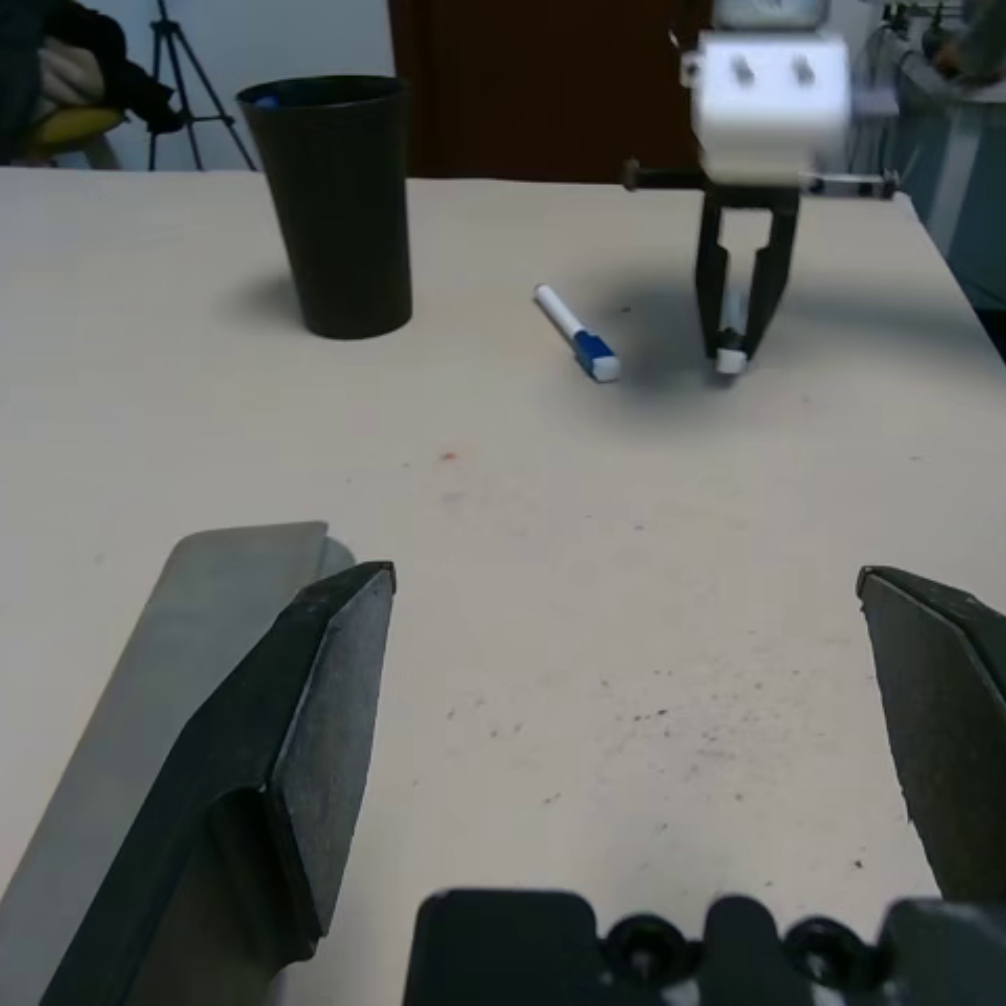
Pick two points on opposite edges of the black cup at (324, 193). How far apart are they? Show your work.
Actual span ≈ 13.1 cm
Edge pixels: (321, 78), (328, 336)
Apparent span = √((328 − 321)² + (336 − 78)²) = 258 px
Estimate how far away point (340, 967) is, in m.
0.18
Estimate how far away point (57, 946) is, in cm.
15.7
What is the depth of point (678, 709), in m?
0.23
